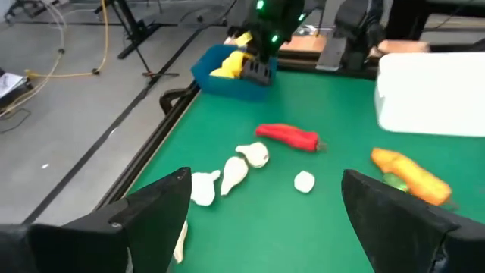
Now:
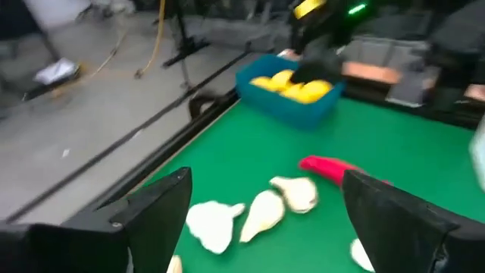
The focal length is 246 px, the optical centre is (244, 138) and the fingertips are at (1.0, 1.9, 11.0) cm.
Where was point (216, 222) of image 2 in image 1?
[201, 185]
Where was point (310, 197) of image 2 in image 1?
[263, 155]
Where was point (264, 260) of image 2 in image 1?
[239, 203]
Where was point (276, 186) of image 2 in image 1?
[240, 152]
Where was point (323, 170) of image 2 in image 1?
[270, 133]
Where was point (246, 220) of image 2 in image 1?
[222, 180]
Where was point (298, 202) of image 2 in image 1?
[255, 160]
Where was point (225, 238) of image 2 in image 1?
[210, 195]
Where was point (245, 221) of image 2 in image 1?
[222, 181]
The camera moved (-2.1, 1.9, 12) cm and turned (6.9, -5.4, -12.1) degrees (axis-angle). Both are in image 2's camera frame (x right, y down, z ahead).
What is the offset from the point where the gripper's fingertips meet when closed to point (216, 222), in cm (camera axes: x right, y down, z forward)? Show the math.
Match in image 1: (201, 185)
Lens distortion: small, but there's too little parallax to triangulate reliably
Estimated depth ≈ 27.0 cm
Right of the camera = (x − centre x) × depth ÷ focal length = (216 − 244) × 27.0 ÷ 246 = -3.1 cm
Down from the camera = (y − centre y) × depth ÷ focal length = (222 − 138) × 27.0 ÷ 246 = 9.2 cm
Offset = (right, down, depth) − fingertips = (-3.1, 9.2, 27.0) − (1.0, 1.9, 11.0) = (-4.1, 7.3, 16.0) cm
Between the fingers? no
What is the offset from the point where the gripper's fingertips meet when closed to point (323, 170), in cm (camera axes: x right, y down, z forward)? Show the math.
Match in image 1: (270, 133)
Lens distortion: small
With the camera's turn undone = (270, 133) rotated by (-6.9, 5.4, 12.1) degrees = (291, 171)
Disparity in x = 291 − 323 = -32 px
Pixels from centre = 291 − 244 = 47 px
Depth = (focal length × move right − pixels from centre × move ahead) ÷ disparity = (246 × (-2.1) − 47 × 12) ÷ (-32) = (-516.6 − 564) ÷ (-32) = -1080.6 ÷ (-32) = 33.8 cm
Right of the camera = (x − centre x) × depth ÷ focal length = (323 − 244) × 33.8 ÷ 246 = 10.9 cm
Down from the camera = (y − centre y) × depth ÷ focal length = (170 − 138) × 33.8 ÷ 246 = 4.4 cm
Offset = (right, down, depth) − fingertips = (10.9, 4.4, 33.8) − (1.0, 1.9, 11.0) = (9.9, 2.5, 22.8) cm
Between the fingers? no
